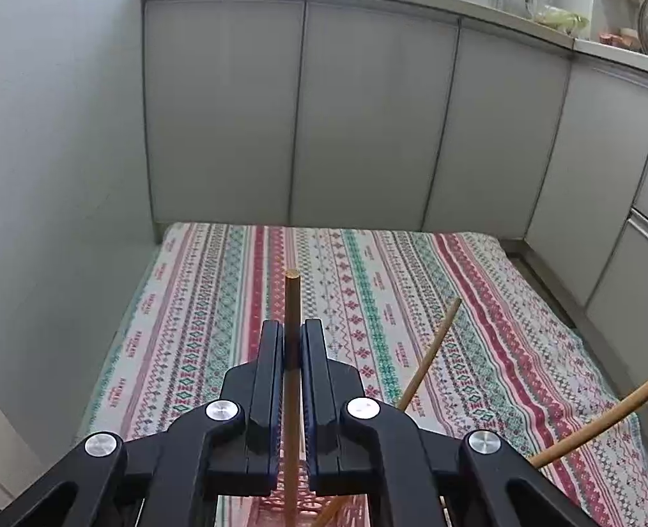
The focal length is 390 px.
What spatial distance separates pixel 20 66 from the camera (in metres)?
0.354

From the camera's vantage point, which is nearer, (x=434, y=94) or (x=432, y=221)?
(x=434, y=94)

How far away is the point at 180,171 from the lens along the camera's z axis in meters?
1.006

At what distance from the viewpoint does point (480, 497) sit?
5.7cm

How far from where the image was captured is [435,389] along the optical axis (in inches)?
16.36

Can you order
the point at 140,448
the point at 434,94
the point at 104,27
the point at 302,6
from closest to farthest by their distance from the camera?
the point at 140,448 < the point at 104,27 < the point at 302,6 < the point at 434,94

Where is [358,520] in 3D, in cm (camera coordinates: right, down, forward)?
(2.4, 16.2, 20.8)

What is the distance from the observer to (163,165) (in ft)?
3.251

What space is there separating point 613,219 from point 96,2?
4.201ft

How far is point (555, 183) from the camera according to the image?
1.074m

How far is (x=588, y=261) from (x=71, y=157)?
4.128 ft

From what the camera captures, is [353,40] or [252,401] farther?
[353,40]

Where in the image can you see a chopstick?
[289,401]

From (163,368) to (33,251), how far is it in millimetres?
292

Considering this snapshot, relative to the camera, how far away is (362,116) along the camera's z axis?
96.9 cm

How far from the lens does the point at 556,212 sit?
1.078 meters

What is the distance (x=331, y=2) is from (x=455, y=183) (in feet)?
2.034

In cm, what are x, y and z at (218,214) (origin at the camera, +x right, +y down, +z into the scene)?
(-30.3, -13.9, 109.2)
